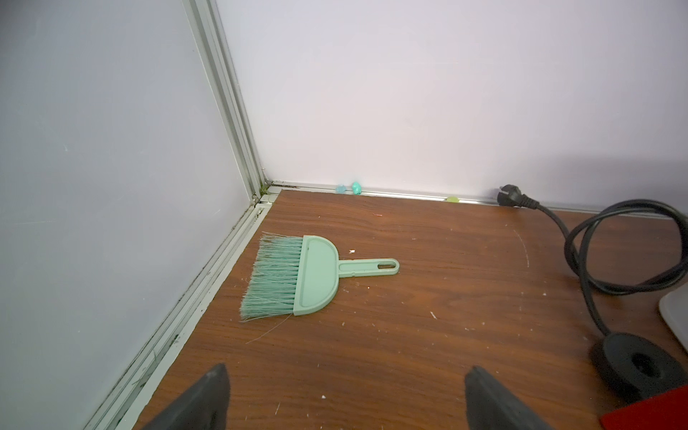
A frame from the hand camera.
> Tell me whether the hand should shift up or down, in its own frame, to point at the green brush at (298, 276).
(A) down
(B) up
A
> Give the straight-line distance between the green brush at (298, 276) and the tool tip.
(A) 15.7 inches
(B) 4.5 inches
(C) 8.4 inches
C
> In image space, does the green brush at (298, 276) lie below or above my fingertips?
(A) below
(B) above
B
